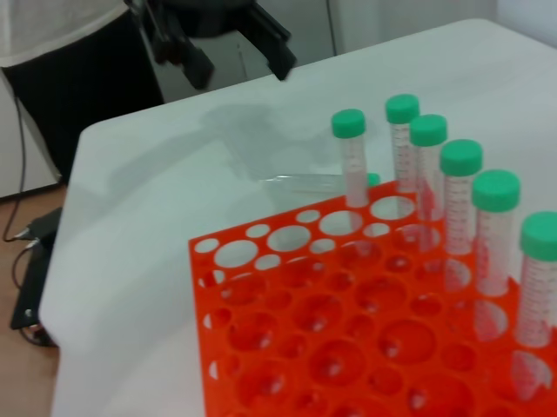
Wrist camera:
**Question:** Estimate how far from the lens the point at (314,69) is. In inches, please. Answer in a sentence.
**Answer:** The depth of the point at (314,69) is 29.5 in.

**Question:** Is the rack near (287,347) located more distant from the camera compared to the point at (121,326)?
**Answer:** no

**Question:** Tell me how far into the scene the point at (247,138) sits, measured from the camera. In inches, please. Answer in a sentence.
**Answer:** Seen from the camera, the point at (247,138) lies at a depth of 24.1 in.

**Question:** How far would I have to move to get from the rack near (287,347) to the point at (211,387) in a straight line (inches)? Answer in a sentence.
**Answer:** The rack near (287,347) and the point at (211,387) sit about 1.8 in from each other.

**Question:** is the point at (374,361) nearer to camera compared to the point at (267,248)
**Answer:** yes

